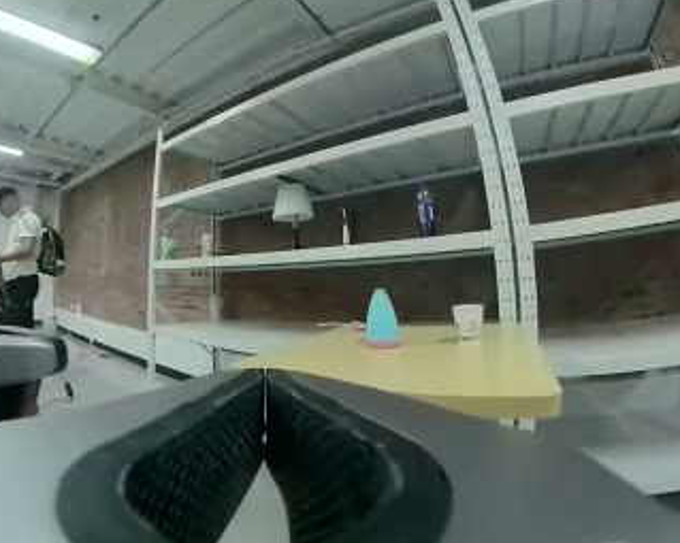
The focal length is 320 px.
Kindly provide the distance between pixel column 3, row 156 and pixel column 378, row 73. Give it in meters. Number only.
5.3
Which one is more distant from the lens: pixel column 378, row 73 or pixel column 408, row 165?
pixel column 408, row 165
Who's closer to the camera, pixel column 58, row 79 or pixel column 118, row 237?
pixel column 58, row 79
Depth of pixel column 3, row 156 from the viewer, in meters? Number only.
2.9
